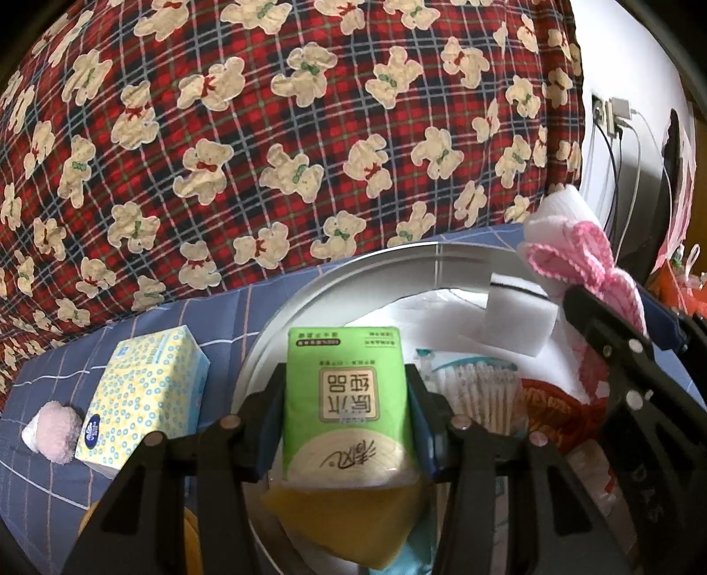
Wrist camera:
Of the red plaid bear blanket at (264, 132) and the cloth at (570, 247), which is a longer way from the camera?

red plaid bear blanket

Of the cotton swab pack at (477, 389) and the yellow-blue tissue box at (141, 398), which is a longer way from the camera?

yellow-blue tissue box

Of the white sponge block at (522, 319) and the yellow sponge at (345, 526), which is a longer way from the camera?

white sponge block

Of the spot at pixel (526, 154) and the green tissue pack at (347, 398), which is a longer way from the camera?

spot at pixel (526, 154)

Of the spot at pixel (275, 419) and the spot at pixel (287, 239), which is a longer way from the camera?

spot at pixel (287, 239)

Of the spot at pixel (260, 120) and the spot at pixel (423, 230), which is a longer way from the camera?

spot at pixel (423, 230)

